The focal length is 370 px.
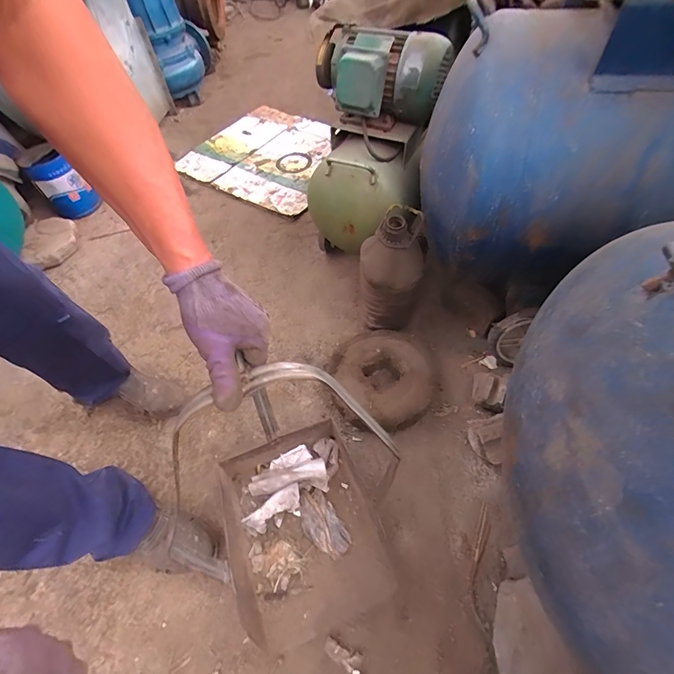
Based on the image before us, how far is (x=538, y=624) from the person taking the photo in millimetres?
551

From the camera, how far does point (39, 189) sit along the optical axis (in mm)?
1309

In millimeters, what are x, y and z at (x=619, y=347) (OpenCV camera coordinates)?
(240, 9, 314)

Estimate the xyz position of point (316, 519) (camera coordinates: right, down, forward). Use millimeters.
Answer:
(-39, 343, 697)

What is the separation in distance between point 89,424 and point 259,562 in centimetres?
56.0

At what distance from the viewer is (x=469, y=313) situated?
98.6 cm

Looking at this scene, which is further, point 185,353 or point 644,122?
point 185,353

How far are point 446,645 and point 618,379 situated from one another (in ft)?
1.865

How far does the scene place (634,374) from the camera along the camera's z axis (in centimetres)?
29.5

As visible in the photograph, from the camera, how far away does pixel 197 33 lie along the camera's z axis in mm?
2076

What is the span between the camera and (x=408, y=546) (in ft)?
2.326

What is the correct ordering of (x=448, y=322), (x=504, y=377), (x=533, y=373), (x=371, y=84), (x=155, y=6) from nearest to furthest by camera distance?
(x=533, y=373) < (x=371, y=84) < (x=504, y=377) < (x=448, y=322) < (x=155, y=6)

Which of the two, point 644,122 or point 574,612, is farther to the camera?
point 644,122

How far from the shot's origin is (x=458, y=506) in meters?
0.749

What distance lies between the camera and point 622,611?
288 mm

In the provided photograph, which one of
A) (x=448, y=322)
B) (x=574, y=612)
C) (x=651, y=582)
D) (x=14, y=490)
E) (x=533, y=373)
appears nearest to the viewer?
(x=651, y=582)

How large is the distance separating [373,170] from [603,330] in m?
0.616

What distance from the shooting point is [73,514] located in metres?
0.566

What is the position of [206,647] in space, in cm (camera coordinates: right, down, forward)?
(-22.4, 53.2, 63.6)

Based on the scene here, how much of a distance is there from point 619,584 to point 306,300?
3.108 feet

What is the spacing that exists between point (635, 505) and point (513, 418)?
0.572 feet

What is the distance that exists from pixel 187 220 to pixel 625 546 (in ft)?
1.466

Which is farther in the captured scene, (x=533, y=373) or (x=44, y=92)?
(x=533, y=373)
